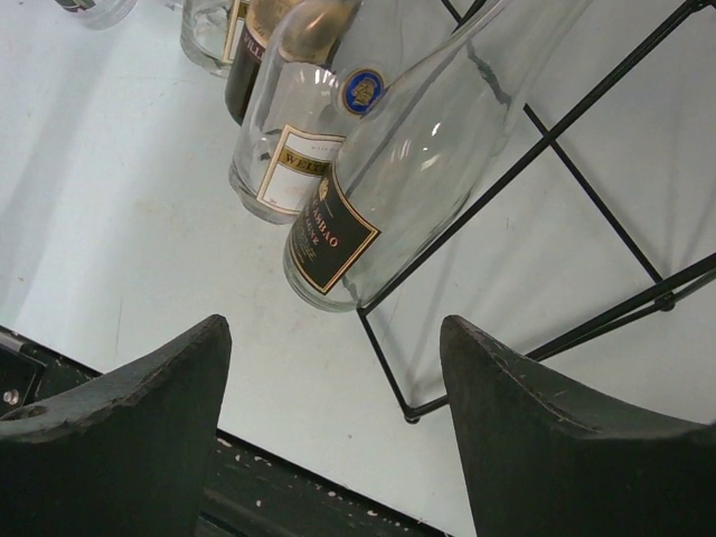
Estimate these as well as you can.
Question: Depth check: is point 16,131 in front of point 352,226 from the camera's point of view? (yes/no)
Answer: No.

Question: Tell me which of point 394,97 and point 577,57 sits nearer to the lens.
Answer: point 394,97

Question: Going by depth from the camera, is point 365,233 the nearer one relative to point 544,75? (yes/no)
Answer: Yes.

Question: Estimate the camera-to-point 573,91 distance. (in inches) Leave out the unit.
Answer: 15.6

